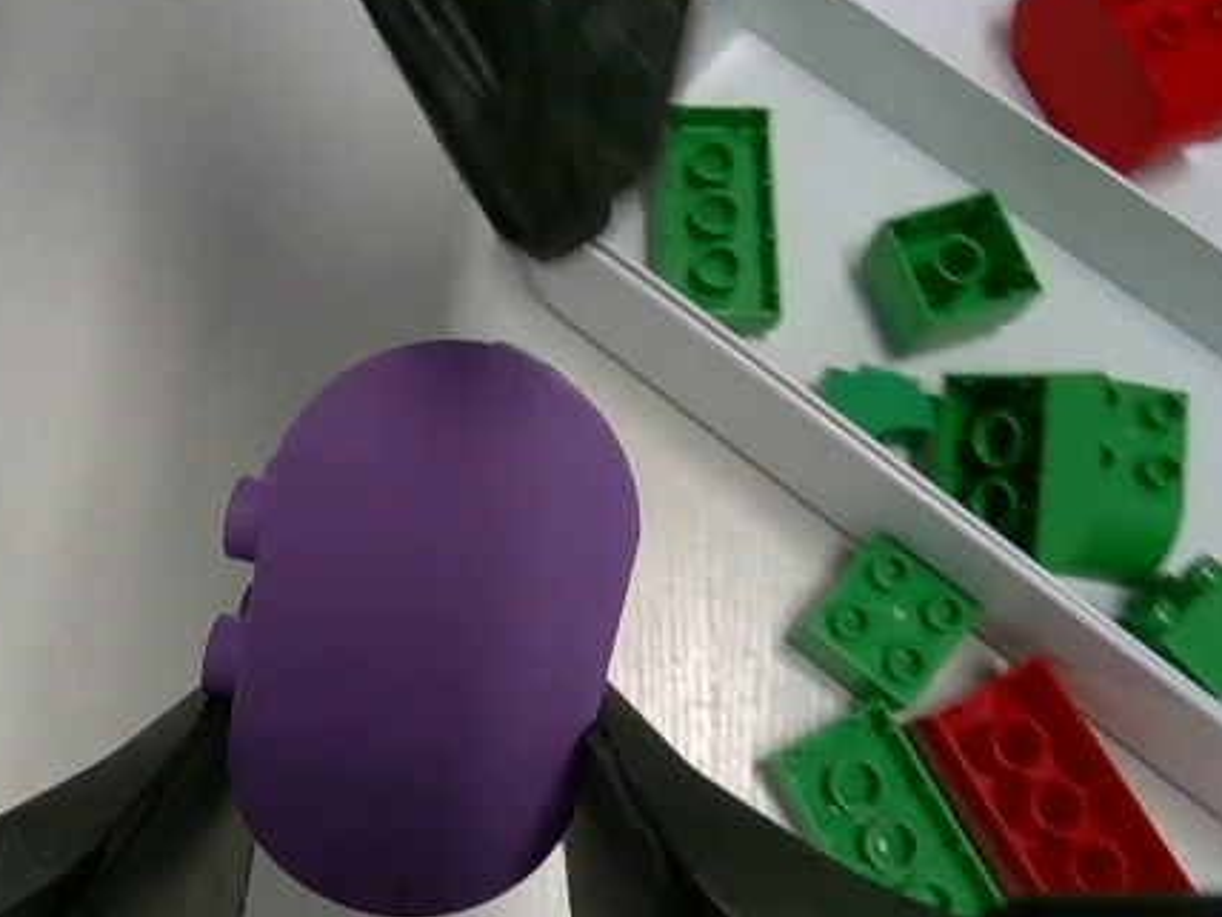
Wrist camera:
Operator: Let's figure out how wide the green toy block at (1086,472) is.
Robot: 0.059 metres.
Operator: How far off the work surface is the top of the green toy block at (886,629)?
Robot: 0.022 metres.
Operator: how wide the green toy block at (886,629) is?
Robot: 0.031 metres.
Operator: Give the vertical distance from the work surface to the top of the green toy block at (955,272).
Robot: 0.027 metres.
